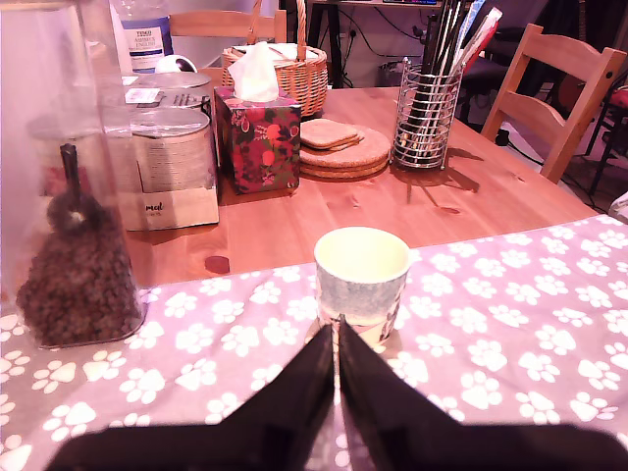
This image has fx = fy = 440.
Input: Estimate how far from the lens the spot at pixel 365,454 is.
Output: Approx. 3.3 in.
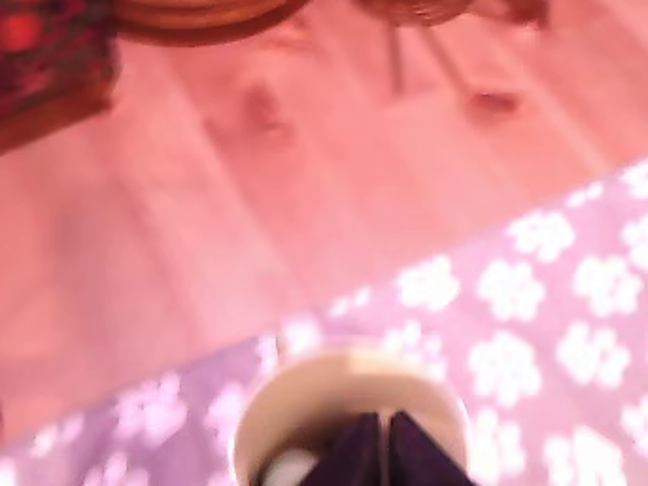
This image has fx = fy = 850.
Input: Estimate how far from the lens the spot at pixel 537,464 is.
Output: Approx. 14.2 in.
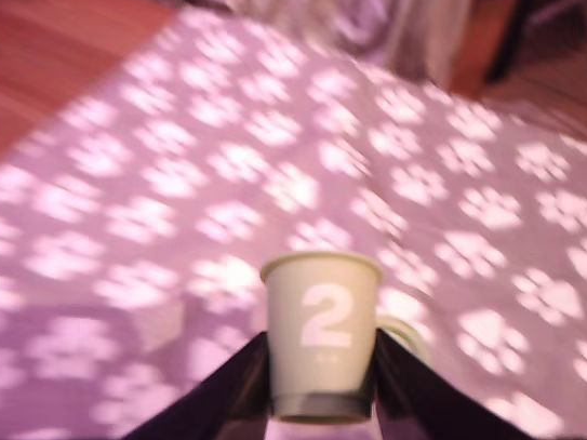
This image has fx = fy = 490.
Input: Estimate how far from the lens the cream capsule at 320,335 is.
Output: Approx. 4.2 in.
